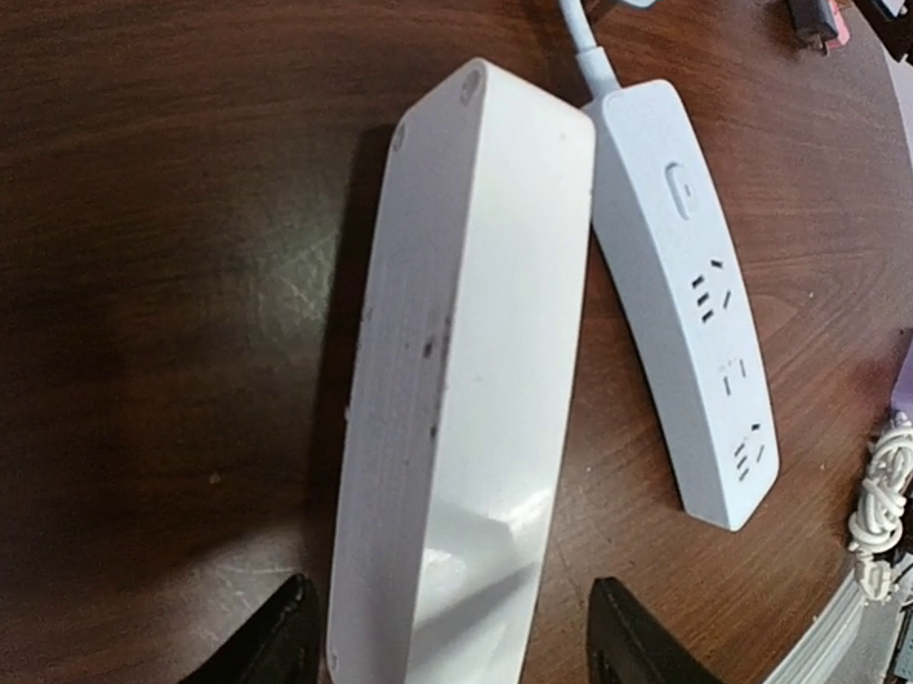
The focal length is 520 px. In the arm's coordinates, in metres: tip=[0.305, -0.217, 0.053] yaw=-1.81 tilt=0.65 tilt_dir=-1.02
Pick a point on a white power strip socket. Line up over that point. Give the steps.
White power strip socket: at (658, 222)
Spot straight below the gripper: (454, 604)
Offset right in the image ≈ 0.081 m
Offset up in the image ≈ 0.090 m
Image right, in the arm's axes = (cos(yaw), sin(yaw)) = (cos(-1.81), sin(-1.81)) = (-0.237, -0.972)
Image up, in the arm's axes = (-sin(yaw), cos(yaw)) = (0.972, -0.237)
Move = offset right × image right + offset up × image up = 0.081 × (-0.237, -0.972) + 0.090 × (0.972, -0.237) = (0.068, -0.100) m
New position = tip + move = (0.305, -0.217) + (0.068, -0.100) = (0.373, -0.317) m
Distance to move = √(0.068² + (-0.100)²) = 0.121 m
Lined up to begin with (within 0.02 m)? 0.121 ≥ 0.02, so no
